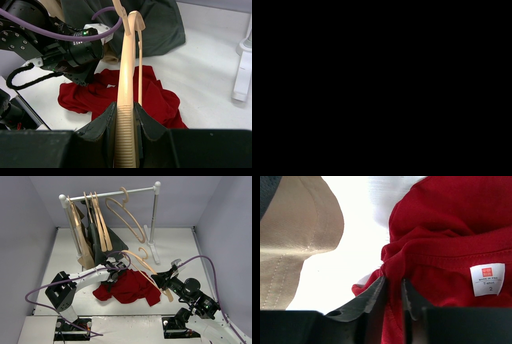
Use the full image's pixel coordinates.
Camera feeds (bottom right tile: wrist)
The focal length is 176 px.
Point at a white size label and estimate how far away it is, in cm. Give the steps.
Location: (487, 279)
Endpoints: (487, 264), (489, 294)
Size in the image = sqrt((489 - 487)^2 + (294 - 264)^2) = 30 px
Physical size ≈ 2.5 cm
Distance = focal length * physical size / size in the image = 176 * 2.5 / 30 = 14.7 cm
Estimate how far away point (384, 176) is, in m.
0.172
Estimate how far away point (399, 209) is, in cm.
16.0
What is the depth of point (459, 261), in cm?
14.0
